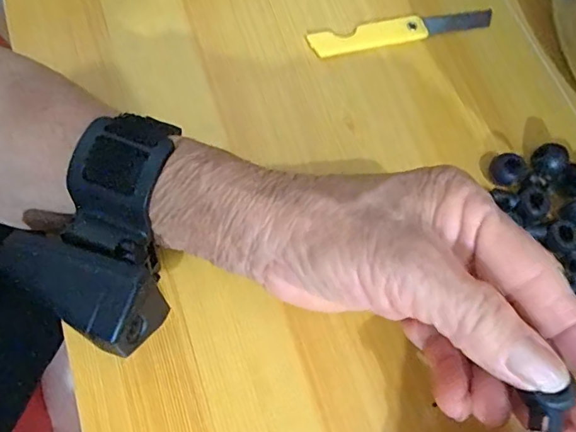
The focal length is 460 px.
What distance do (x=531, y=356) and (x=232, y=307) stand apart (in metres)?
0.129

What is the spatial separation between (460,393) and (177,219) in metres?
0.123

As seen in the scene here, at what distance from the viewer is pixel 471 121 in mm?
262

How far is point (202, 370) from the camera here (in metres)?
0.210

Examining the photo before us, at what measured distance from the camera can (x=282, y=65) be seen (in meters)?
0.269

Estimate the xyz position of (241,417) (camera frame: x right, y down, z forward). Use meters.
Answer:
(-0.021, 0.090, 0.204)

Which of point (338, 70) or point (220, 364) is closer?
point (220, 364)

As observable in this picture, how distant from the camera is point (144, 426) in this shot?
0.203 m

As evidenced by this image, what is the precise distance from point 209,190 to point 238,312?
0.073 metres

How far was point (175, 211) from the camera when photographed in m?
0.181

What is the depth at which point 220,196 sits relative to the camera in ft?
0.567

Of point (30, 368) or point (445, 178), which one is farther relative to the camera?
point (30, 368)

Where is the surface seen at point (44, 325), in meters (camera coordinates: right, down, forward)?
(-0.197, 0.089, 0.371)

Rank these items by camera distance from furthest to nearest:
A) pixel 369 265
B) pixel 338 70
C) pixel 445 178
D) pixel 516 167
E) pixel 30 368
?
pixel 30 368 → pixel 338 70 → pixel 516 167 → pixel 445 178 → pixel 369 265

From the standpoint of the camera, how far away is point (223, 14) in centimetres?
27.6

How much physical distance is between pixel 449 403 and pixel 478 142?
15.4 cm

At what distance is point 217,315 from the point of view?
219mm

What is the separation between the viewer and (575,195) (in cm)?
23.5

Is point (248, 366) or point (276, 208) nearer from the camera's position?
point (276, 208)

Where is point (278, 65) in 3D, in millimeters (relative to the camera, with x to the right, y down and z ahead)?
(-5, -88, 269)

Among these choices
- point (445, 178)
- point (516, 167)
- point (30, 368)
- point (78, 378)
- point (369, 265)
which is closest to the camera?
point (369, 265)

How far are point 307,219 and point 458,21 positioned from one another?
7.83 inches

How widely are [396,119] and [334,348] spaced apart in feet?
0.431
